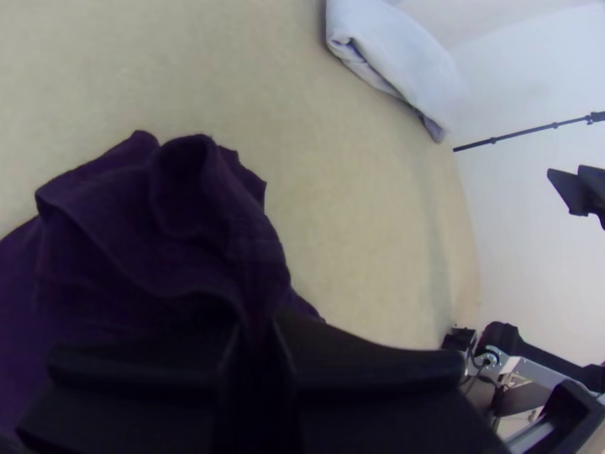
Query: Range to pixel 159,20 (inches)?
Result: ~7.5 inches
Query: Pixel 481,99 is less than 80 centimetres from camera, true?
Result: No
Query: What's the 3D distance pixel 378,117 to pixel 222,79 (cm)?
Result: ~23.5 centimetres
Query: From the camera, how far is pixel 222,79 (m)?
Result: ~0.228 metres
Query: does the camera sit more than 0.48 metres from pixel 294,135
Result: No
